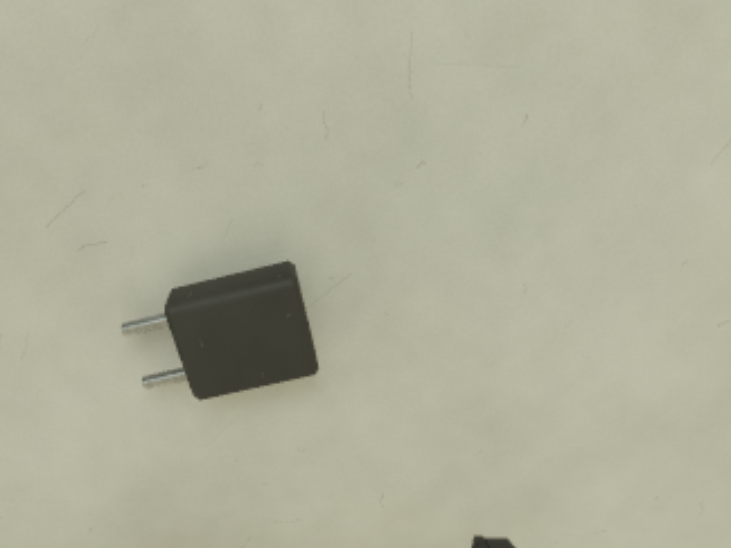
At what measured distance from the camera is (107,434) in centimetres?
19.8

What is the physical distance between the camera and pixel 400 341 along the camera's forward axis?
0.20 meters

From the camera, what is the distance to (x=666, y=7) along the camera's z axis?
0.18m

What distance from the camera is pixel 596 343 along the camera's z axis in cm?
21.6

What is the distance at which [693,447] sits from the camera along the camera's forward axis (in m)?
0.24

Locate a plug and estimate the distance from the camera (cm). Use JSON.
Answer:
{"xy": [235, 332], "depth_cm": 17.5}

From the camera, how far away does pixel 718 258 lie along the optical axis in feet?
0.69
